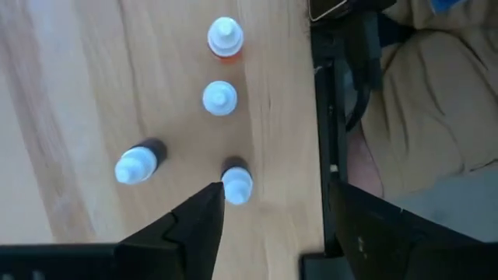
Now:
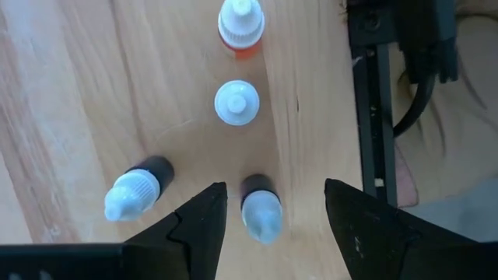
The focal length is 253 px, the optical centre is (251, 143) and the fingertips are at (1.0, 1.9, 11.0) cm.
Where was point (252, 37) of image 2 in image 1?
[233, 49]
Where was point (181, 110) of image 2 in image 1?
[175, 101]
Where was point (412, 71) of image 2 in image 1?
[355, 80]
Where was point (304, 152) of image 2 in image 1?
[274, 141]
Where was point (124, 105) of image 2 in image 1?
[128, 96]
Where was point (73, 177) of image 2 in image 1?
[82, 157]
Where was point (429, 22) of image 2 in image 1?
[362, 45]
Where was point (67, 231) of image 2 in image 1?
[75, 201]
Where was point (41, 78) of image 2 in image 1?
[59, 71]
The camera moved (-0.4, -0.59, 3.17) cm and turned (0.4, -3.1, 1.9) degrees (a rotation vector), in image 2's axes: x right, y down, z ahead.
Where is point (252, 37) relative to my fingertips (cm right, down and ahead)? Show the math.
Match in image 1: (233, 49)
Lens distortion: small
With the camera's turn undone = (233, 49) rotated by (-0.4, 3.1, -1.9) degrees = (244, 52)
Disparity in y = 52 − 37 = 15 px
Pixels from centre = 52 − 143 = -91 px
Depth = (focal length × move down − pixels from centre × move ahead) ÷ disparity = (253 × (-0.59) − (-91) × 3.17) ÷ 15 = (-149.27 − (-288.47)) ÷ 15 = 139.2 ÷ 15 = 9.3 cm
Right of the camera = (x − centre x) × depth ÷ focal length = (252 − 251) × 9.3 ÷ 253 = 0.0 cm
Down from the camera = (y − centre y) × depth ÷ focal length = (37 − 143) × 9.3 ÷ 253 = -3.9 cm
From the fingertips = (right, down, depth) − fingertips = (0.0, -3.9, 9.3) − (1.0, 1.9, 11.0) = (-1.0, -5.8, -1.7) cm
Would closing now pinch that exact spot? no
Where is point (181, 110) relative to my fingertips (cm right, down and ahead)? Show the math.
Match in image 1: (175, 101)
Lens distortion: small
With the camera's turn undone = (175, 101) rotated by (-0.4, 3.1, -1.9) degrees = (188, 106)
Disparity in x = 188 − 181 = 7 px, too small to triangulate
Estimated depth ≈ 12.7 cm
Right of the camera = (x − centre x) × depth ÷ focal length = (181 − 251) × 12.7 ÷ 253 = -3.5 cm
Down from the camera = (y − centre y) × depth ÷ focal length = (110 − 143) × 12.7 ÷ 253 = -1.7 cm
From the fingertips = (right, down, depth) − fingertips = (-3.5, -1.7, 12.7) − (1.0, 1.9, 11.0) = (-4.5, -3.6, 1.7) cm
Would closing now pinch that exact spot? no
